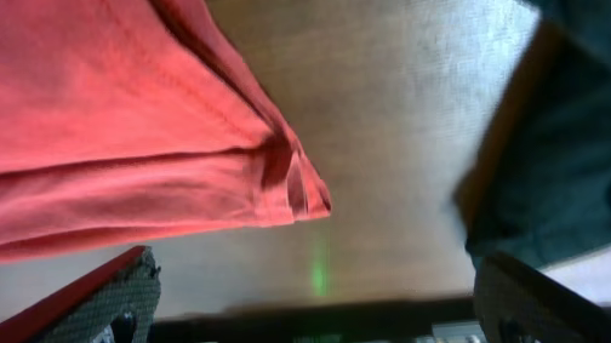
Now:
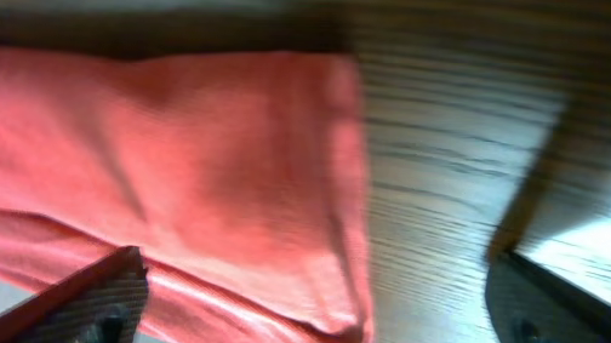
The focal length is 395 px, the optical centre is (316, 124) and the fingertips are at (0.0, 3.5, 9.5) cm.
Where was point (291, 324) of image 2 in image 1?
[223, 154]
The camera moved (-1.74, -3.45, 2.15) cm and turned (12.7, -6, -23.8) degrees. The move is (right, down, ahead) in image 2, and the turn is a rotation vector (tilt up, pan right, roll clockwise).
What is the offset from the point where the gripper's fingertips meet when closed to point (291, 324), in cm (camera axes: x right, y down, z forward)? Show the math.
Match in image 1: (223, 154)
Lens distortion: small
With the camera's turn undone = (223, 154) rotated by (-12.7, 6, 23.8) degrees = (240, 208)
Parallax in y = 208 - 324 = -116 px
Pixels from centre = 208 - 124 = 84 px
Depth = (focal length * move down - pixels from centre * move ahead) / parallax = (395 * (-3.45) - 84 * 2.15) / (-116) = (-1362.75 - 180.6) / (-116) = -1543.35 / (-116) = 13.3 cm
Right of the camera = (x - centre x) * depth / focal length = (291 - 316) * 13.3 / 395 = -0.8 cm
Down from the camera = (y - centre y) * depth / focal length = (324 - 124) * 13.3 / 395 = 6.7 cm
Offset = (right, down, depth) - fingertips = (-0.8, 6.7, 13.3) - (0.0, 3.5, 9.5) = (-0.8, 3.2, 3.8) cm
Between the fingers? no
